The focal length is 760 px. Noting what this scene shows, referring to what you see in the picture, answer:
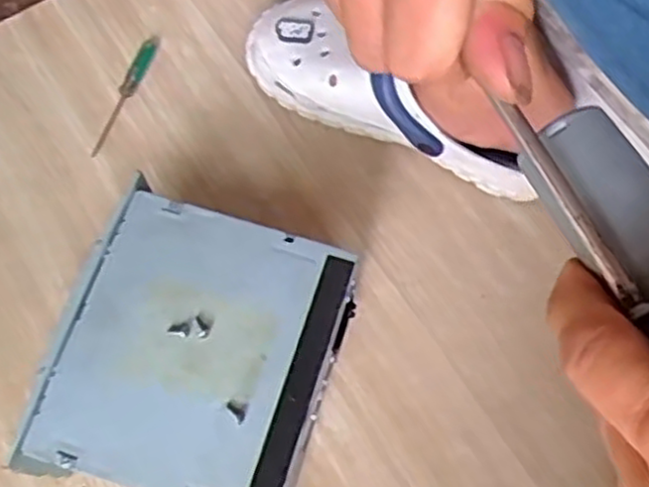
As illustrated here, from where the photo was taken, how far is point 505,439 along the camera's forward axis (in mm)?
533

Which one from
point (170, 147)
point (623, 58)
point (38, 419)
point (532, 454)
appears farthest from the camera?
point (170, 147)

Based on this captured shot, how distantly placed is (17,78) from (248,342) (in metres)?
0.31

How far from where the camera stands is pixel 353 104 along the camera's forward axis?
0.55 metres

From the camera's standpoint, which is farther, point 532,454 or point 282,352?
point 532,454

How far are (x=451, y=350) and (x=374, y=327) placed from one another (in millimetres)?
60

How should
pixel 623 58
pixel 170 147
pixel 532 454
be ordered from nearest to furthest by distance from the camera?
pixel 623 58
pixel 532 454
pixel 170 147

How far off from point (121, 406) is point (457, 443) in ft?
0.78

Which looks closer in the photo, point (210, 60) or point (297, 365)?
point (297, 365)

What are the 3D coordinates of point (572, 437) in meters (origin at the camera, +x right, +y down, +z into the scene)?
(0.177, 0.139, 0.539)

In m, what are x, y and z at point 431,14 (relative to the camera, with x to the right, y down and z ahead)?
(0.027, -0.059, 0.193)

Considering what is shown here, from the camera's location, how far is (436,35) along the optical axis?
0.20m

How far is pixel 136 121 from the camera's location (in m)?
0.59

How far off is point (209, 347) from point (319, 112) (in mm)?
215

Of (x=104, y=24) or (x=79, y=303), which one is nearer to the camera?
(x=79, y=303)

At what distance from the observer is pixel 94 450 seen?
0.43 metres

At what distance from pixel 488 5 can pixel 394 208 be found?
15.14 inches

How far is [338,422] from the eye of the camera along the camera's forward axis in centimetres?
53.0

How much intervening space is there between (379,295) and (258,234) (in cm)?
13.5

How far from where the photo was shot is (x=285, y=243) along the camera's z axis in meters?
0.47

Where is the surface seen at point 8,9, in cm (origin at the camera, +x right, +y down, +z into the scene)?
(-25.1, -18.6, 60.1)

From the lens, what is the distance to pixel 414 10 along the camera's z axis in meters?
0.20

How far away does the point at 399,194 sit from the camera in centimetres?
58.7
